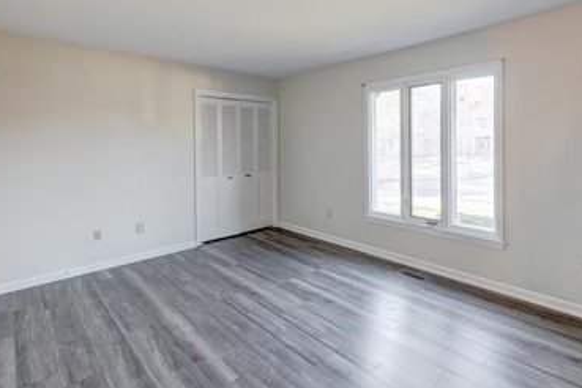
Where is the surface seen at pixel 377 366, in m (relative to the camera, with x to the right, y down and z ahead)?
(0.56, 1.04, 2.27)

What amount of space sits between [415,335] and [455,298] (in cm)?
72

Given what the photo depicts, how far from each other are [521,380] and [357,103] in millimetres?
3139

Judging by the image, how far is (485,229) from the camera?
3.15 metres

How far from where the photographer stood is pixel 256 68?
15.5 ft

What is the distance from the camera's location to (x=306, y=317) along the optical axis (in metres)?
2.91

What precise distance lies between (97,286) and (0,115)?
5.95 feet

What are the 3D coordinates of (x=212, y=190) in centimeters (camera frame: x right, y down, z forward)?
(-103, -11, 504)

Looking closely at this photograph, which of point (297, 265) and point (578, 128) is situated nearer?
point (578, 128)

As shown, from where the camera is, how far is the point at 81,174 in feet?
13.3

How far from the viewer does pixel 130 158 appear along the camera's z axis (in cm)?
431

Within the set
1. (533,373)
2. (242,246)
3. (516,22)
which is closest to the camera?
(533,373)

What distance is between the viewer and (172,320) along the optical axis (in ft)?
9.88

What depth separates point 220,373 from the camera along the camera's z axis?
92.5 inches

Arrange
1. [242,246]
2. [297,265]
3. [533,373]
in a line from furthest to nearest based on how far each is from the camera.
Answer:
[242,246] > [297,265] > [533,373]

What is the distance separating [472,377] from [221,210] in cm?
378

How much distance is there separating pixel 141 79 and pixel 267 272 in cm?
267

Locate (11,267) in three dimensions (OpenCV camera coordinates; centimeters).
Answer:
(-255, 62, 377)

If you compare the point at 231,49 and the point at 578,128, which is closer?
the point at 578,128

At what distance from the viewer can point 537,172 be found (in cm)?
266

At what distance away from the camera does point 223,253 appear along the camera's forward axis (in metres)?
4.62

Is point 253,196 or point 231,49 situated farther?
point 253,196

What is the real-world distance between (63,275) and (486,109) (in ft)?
14.7
